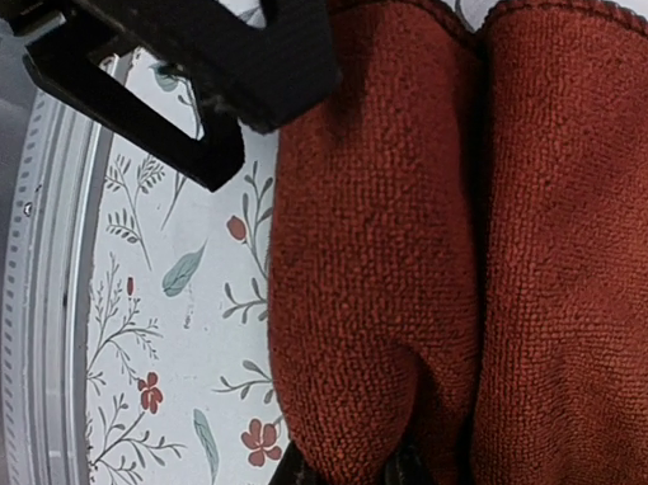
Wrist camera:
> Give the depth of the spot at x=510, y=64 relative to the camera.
I'd estimate 86 mm.
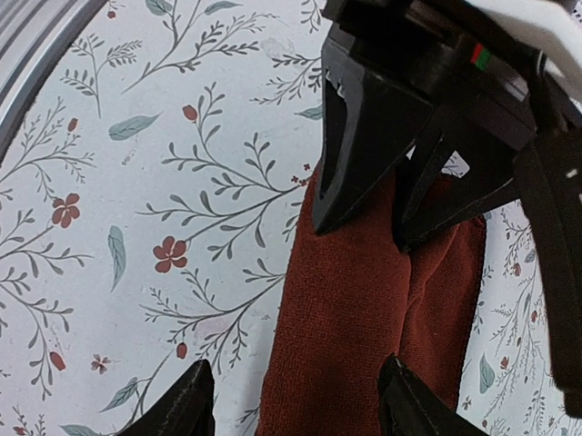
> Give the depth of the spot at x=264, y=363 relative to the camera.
I'd estimate 146 mm.
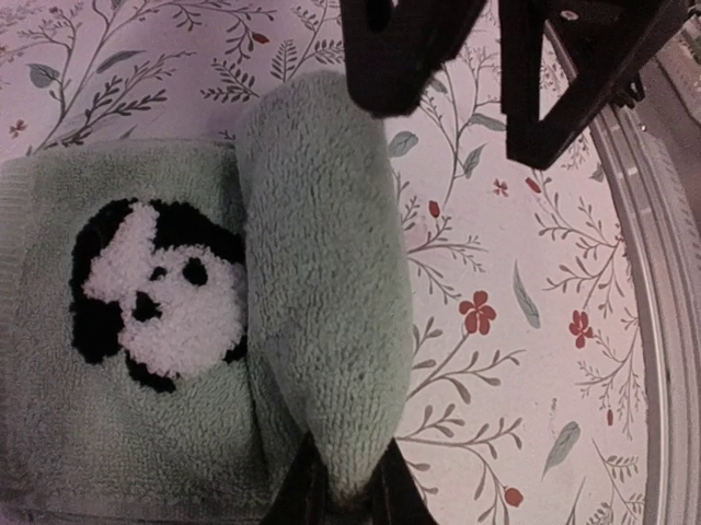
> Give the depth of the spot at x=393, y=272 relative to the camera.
I'd estimate 93 mm.
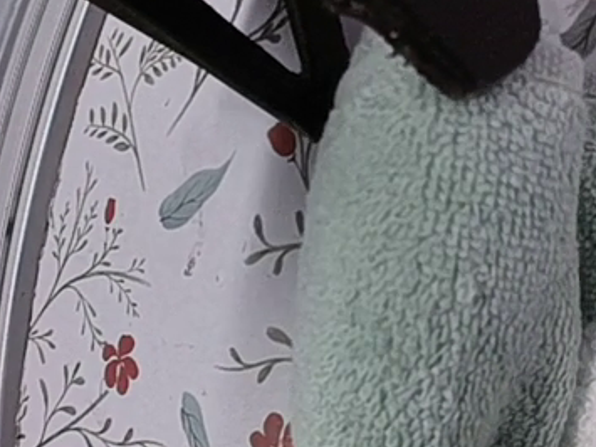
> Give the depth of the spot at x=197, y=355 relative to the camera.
I'd estimate 153 mm.
